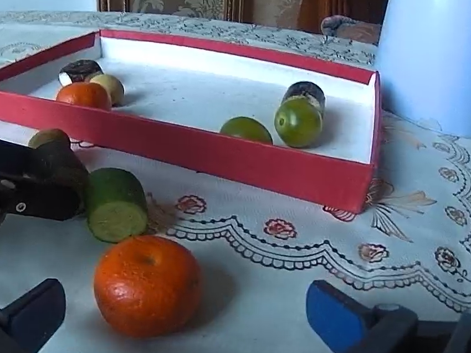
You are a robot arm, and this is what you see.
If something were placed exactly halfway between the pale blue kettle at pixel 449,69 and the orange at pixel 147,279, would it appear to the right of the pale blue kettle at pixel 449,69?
no
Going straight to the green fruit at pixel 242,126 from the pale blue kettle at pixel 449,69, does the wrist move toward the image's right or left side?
left
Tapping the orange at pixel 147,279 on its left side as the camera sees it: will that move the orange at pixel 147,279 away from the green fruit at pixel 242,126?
no
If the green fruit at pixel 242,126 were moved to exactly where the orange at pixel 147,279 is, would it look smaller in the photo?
no
